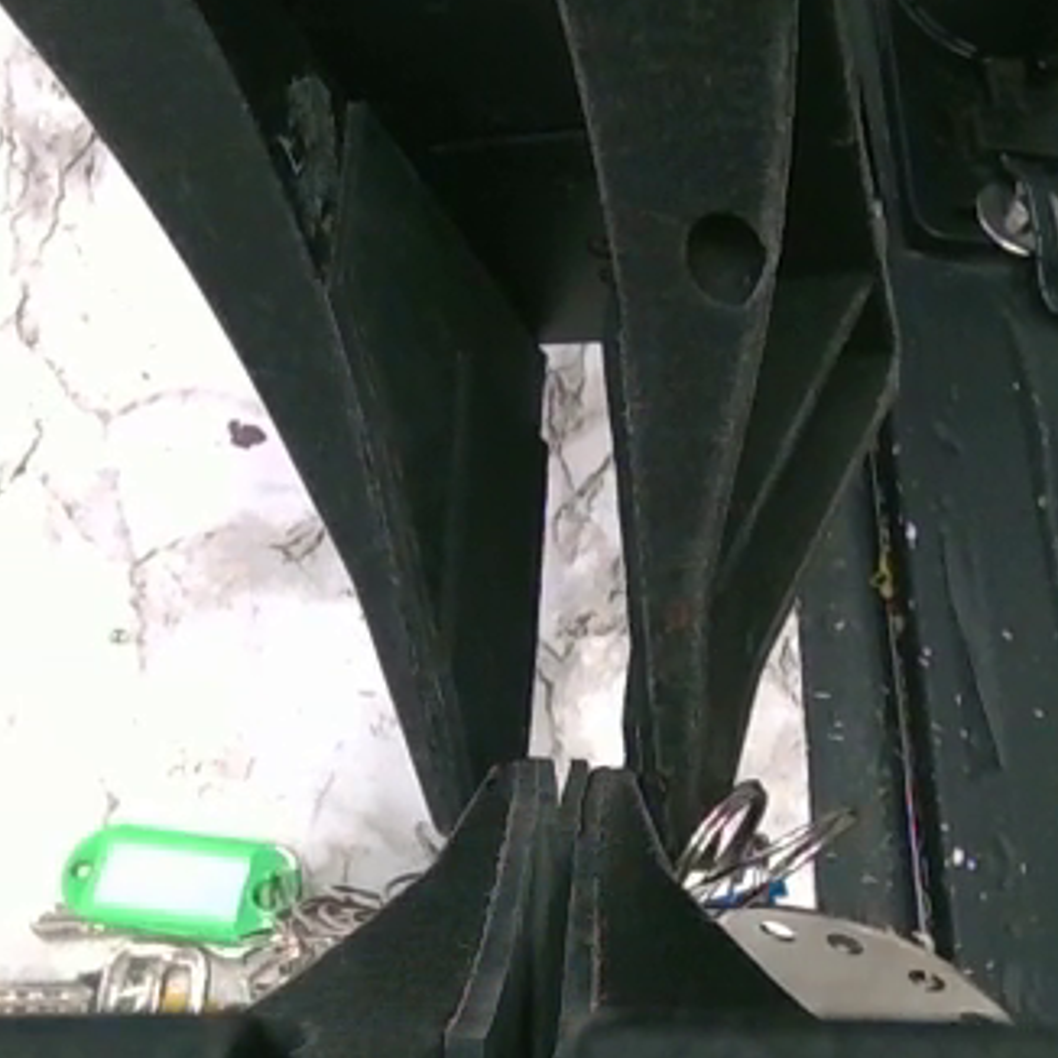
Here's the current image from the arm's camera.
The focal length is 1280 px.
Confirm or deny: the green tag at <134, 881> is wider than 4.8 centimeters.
no
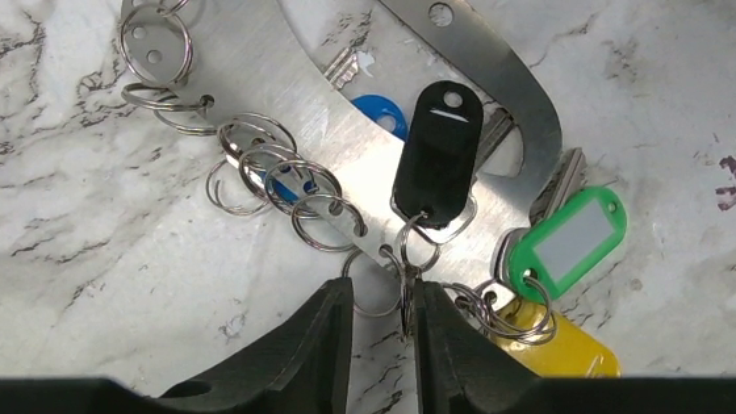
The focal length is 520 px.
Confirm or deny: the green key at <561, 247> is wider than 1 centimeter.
yes
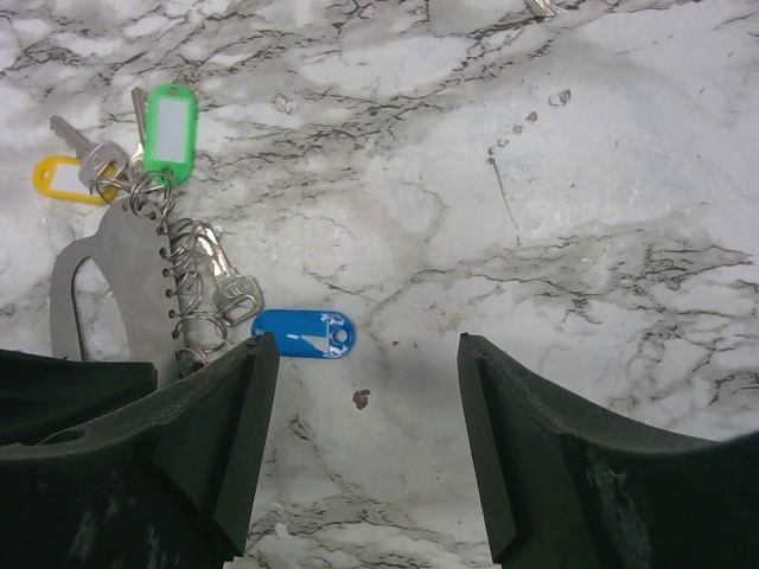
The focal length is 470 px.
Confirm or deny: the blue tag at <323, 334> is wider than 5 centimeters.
no
